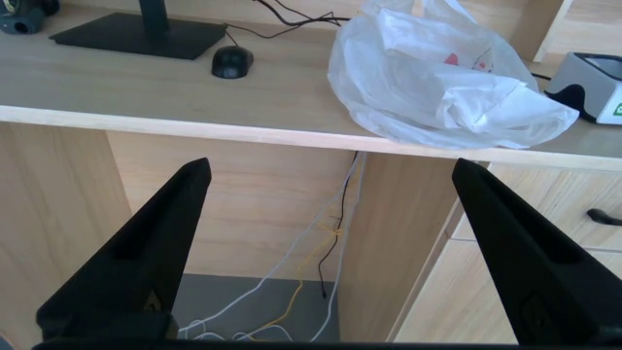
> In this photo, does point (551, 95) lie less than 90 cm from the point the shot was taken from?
Yes
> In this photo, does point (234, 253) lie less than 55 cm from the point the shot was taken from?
No
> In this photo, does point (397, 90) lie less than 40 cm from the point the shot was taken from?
Yes
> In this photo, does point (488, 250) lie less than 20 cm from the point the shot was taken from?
Yes
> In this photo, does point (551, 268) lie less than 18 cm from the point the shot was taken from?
Yes
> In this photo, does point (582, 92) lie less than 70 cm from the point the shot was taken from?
Yes
